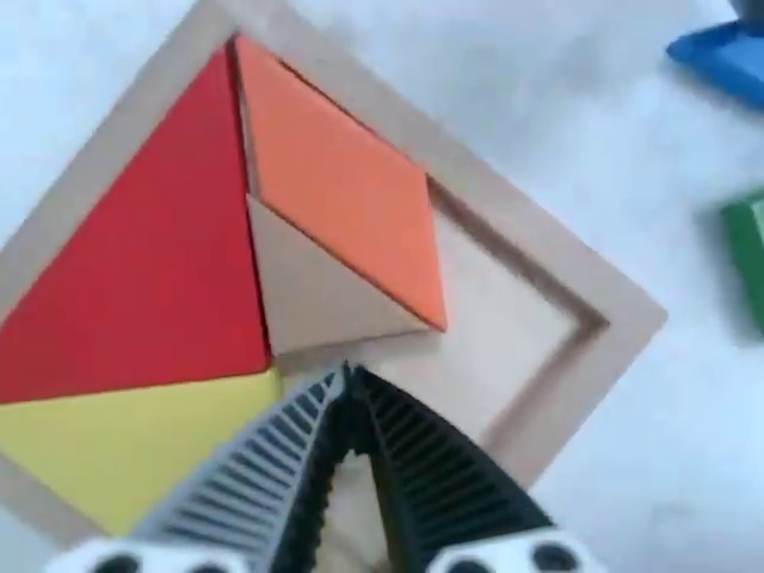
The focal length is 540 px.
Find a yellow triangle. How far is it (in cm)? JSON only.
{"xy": [109, 448], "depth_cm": 11.5}
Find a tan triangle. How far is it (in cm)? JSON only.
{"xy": [313, 291], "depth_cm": 11.3}
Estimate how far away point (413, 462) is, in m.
0.097
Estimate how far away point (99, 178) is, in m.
0.114
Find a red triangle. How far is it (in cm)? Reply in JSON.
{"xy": [143, 262], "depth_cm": 11.3}
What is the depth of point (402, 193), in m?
0.114
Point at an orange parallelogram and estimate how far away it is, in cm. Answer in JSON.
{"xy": [347, 179], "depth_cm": 11.3}
